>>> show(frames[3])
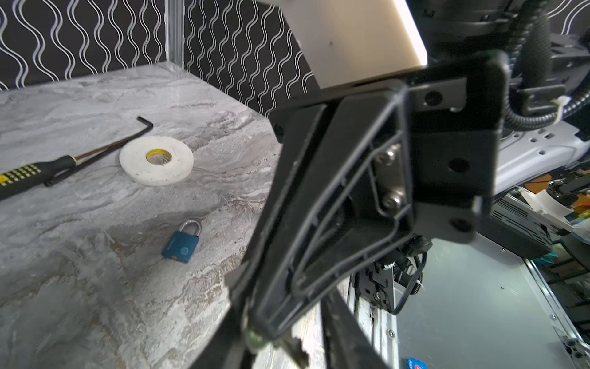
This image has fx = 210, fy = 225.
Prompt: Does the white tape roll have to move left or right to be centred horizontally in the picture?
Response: right

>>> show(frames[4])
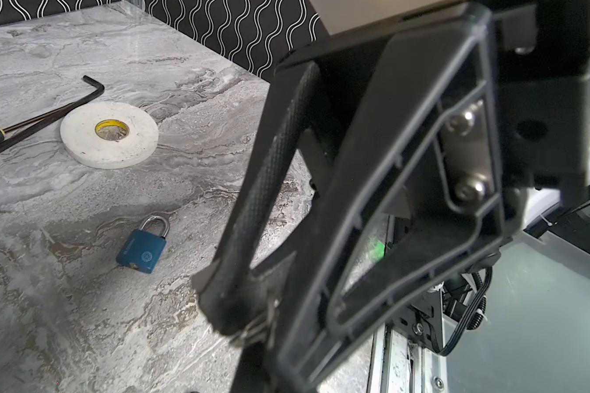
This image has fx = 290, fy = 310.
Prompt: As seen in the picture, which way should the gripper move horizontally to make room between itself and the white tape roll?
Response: right

